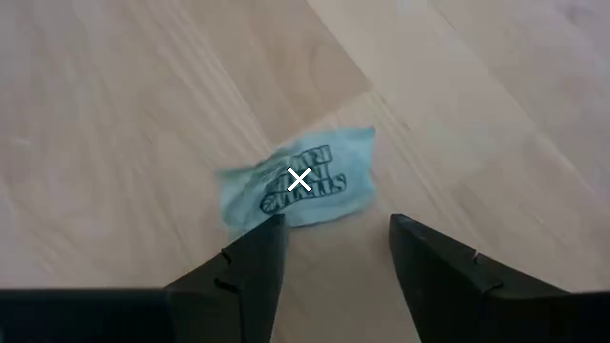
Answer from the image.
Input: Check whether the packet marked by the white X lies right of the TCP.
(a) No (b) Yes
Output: a
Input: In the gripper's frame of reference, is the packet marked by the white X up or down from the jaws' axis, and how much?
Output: up: 0.013 m
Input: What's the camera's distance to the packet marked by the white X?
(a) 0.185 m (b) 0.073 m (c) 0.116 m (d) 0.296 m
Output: c
